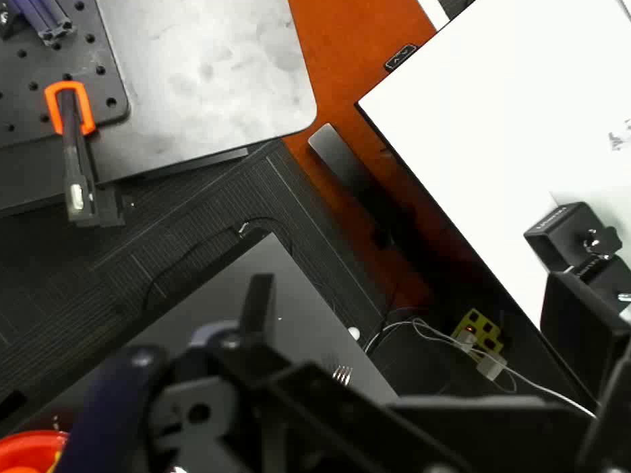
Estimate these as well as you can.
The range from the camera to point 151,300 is 129.8 cm.
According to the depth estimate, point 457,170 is 77.8 cm from the camera.
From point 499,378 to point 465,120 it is 97.9 cm.
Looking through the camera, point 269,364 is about 10.6 cm away.
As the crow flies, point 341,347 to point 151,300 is 79.4 cm.
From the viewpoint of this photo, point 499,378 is 147.8 cm away.
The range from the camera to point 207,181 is 131.5 cm.
